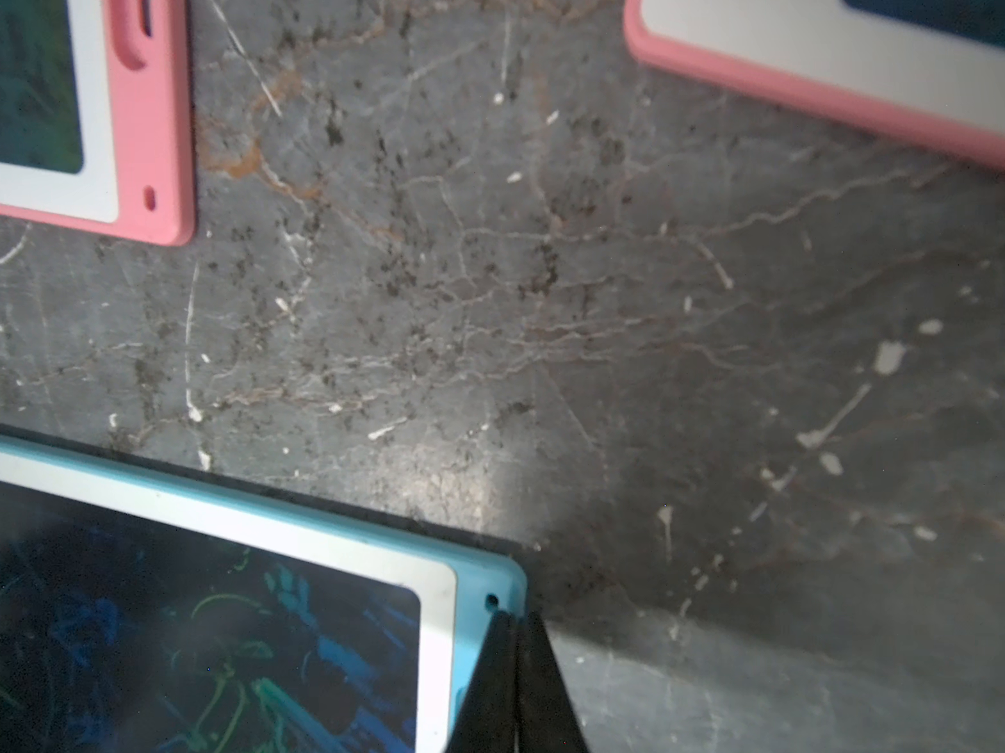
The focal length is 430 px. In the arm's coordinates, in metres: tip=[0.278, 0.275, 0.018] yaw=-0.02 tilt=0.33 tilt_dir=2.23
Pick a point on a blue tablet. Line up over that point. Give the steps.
Blue tablet: at (440, 638)
Where the gripper would land: (536, 607)
Offset right in the image: about -0.024 m
Offset up in the image: about -0.009 m
Image right, in the arm's axes = (cos(yaw), sin(yaw)) = (cos(-0.02), sin(-0.02)) = (1.000, -0.020)
Image up, in the arm's axes = (-sin(yaw), cos(yaw)) = (0.020, 1.000)
Move = offset right * image right + offset up * image up = -0.024 * (1.000, -0.020) + (-0.009) * (0.020, 1.000) = (-0.024, -0.009) m
Goal = tip + move = (0.278, 0.275) + (-0.024, -0.009) = (0.254, 0.266) m
Length of the move = sqrt((-0.024)^2 + (-0.009)^2) = 0.026 m
Lined up before moving (within 0.02 m)? 0.026 >= 0.02, so no
